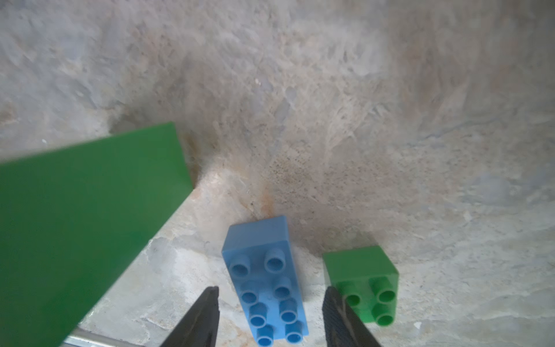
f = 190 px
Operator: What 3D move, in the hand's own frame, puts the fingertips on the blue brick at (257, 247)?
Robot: Left: 0.6 cm, up: 2.5 cm, forward: 0.3 cm
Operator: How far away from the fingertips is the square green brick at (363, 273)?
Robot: Roughly 4.5 cm
